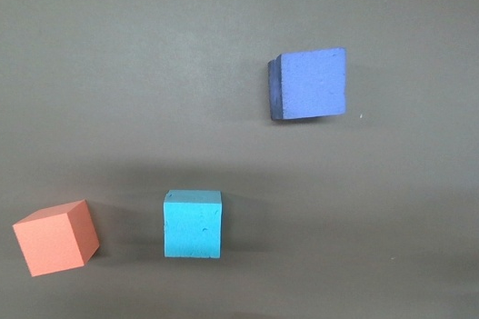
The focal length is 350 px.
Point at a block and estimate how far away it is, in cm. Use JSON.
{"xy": [57, 235], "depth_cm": 36.0}
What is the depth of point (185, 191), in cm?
40.7
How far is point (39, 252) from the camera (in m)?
0.365
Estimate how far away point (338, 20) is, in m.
0.361
